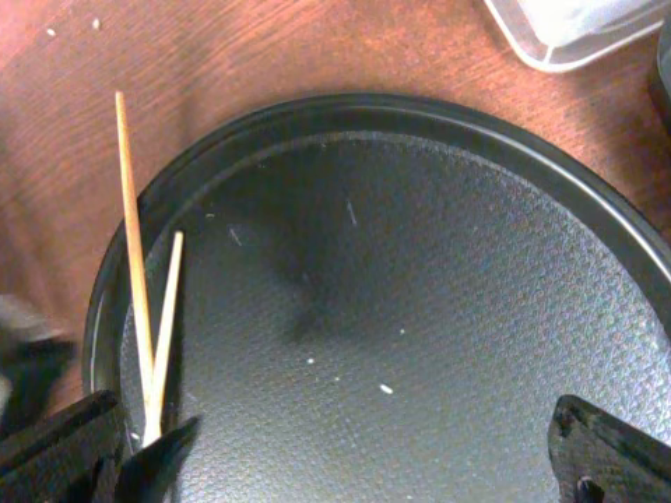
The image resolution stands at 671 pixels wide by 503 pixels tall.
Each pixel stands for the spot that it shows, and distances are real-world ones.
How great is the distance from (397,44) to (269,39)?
7.5 centimetres

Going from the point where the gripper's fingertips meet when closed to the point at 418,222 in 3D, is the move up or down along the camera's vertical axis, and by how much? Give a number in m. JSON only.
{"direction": "up", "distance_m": 0.049}

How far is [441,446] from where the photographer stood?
0.773 ft

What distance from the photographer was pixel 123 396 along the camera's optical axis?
0.312 m

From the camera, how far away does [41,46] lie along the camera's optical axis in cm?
32.0

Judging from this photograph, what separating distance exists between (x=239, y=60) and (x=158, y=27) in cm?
6.5

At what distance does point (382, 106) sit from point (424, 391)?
0.145 m

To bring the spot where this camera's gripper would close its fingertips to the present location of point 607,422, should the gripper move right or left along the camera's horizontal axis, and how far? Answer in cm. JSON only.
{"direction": "right", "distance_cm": 4.7}

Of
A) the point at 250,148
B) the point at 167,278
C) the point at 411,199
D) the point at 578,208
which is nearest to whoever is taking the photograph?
the point at 578,208

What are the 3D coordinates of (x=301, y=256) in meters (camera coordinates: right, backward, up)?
(-0.019, -0.254, -0.003)

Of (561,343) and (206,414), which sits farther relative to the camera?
(206,414)

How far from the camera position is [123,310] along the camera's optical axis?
0.300m

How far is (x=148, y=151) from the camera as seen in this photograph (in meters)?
0.293

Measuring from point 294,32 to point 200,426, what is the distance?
0.809ft

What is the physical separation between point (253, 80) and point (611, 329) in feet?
0.735

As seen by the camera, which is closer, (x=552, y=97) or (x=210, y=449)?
(x=552, y=97)

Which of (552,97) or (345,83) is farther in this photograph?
(345,83)

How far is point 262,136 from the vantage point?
247 mm

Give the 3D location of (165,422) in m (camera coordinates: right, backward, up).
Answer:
(-0.114, -0.302, -0.115)

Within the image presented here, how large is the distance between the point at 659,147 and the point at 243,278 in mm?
216

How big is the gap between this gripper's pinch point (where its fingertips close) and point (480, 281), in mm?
146

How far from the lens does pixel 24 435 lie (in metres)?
0.071

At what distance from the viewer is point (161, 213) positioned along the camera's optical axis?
278 millimetres

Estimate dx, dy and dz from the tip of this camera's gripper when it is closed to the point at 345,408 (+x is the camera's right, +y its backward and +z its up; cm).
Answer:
(0.6, -15.8, -5.3)

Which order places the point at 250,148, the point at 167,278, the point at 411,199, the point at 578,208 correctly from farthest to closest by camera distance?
the point at 167,278
the point at 250,148
the point at 411,199
the point at 578,208

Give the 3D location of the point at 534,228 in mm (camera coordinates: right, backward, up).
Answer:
(92, -209, 11)

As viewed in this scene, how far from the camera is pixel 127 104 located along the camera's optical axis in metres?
0.295
